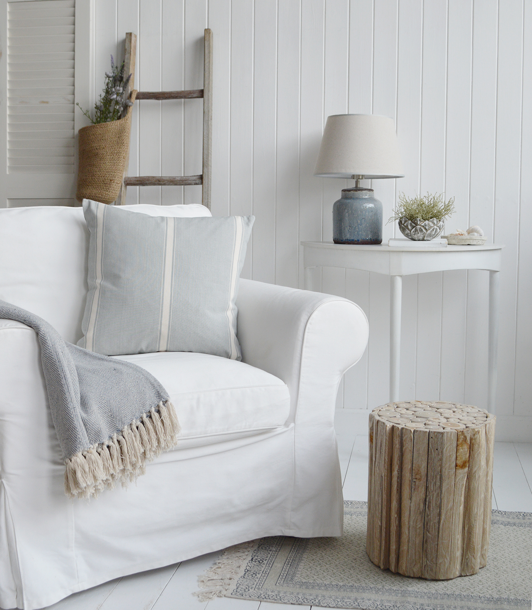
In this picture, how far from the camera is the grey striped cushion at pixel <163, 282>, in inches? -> The depth is 109.3 in.
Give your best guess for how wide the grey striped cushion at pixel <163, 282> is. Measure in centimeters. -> Looks like 44.8 cm.
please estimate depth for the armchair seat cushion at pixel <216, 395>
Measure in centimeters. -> It's 251.2 cm away.
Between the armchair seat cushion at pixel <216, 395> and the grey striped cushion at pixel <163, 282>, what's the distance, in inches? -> roughly 17.5 in
